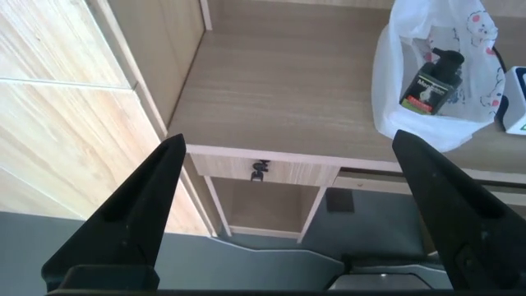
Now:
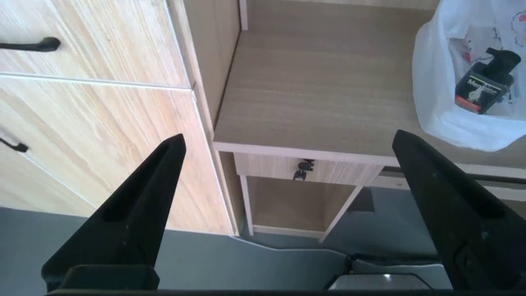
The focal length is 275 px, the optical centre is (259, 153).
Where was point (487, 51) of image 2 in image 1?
[433, 51]
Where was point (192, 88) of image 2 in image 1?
[133, 88]
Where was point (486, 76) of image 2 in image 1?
[434, 77]
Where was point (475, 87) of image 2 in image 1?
[425, 87]
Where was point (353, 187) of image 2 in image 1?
[317, 188]
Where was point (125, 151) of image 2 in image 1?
[83, 152]
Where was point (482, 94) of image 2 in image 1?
[432, 95]
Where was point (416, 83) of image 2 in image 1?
[373, 83]
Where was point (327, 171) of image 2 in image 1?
[286, 172]
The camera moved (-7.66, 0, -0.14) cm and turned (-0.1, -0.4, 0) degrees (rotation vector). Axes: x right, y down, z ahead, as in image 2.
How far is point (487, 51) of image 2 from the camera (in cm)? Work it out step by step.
Match in image 1: (433, 51)
Lens distortion: small
With the camera's turn undone = (433, 51) rotated by (0.1, 0.4, 0) degrees = (436, 50)
Disparity in x = 436 − 487 = -51 px
Pixels from centre = 436 − 259 = 177 px
Depth = (focal length × move right − pixels from centre × move ahead) / disparity = (275 × (-7.66) − 177 × (-0.14)) / (-51) = (-2106.5 − (-24.78)) / (-51) = -2081.72 / (-51) = 40.8 cm
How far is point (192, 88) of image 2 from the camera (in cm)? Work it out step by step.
Match in image 1: (133, 88)
Lens distortion: small
With the camera's turn undone = (133, 88) rotated by (0.1, 0.4, 0) degrees = (135, 88)
Disparity in x = 135 − 192 = -57 px
Pixels from centre = 135 − 259 = -124 px
Depth = (focal length × move right − pixels from centre × move ahead) / disparity = (275 × (-7.66) − (-124) × (-0.14)) / (-57) = (-2106.5 − 17.36) / (-57) = -2123.86 / (-57) = 37.3 cm
